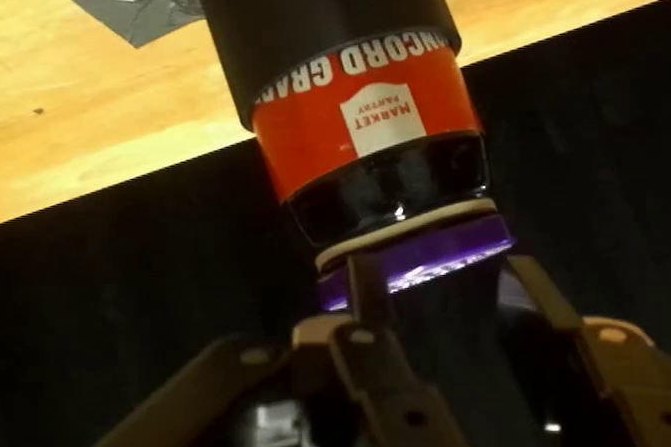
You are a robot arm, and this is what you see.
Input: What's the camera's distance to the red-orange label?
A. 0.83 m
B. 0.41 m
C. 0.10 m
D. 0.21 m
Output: D.
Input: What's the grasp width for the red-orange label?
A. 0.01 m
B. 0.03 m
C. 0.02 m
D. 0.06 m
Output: B.
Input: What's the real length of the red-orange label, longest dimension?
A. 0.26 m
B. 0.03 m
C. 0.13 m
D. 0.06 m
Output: D.
